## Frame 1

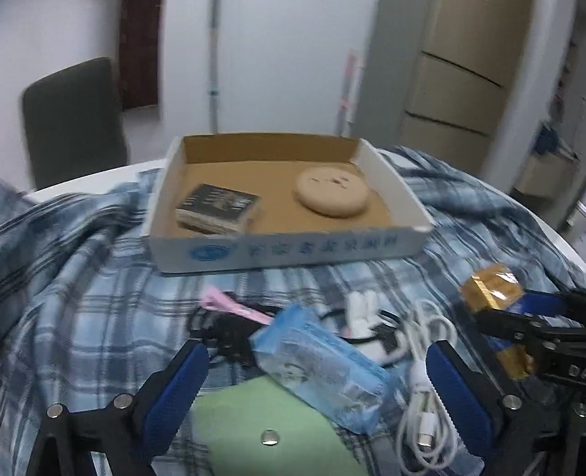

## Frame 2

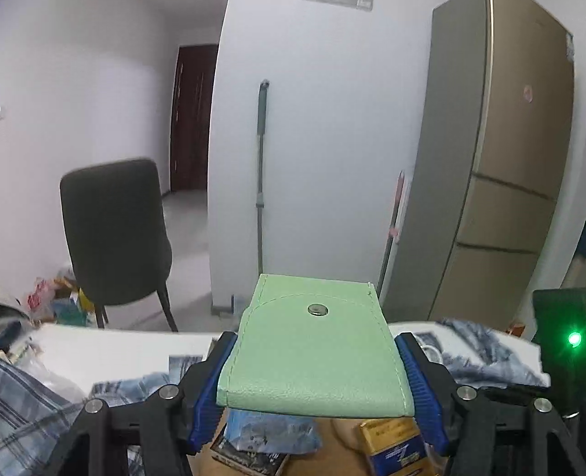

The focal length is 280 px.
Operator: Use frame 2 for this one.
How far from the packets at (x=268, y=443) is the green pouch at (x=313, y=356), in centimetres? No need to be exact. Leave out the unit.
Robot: 15
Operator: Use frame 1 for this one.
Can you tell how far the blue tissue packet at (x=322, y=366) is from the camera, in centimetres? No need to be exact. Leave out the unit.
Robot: 13
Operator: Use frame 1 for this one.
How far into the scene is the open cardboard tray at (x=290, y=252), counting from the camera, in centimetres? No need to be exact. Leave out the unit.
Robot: 22
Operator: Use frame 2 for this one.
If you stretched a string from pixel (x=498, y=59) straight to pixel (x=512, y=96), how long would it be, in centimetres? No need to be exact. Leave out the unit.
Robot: 14
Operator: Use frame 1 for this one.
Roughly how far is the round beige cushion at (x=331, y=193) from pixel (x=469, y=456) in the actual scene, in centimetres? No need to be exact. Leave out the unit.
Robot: 27
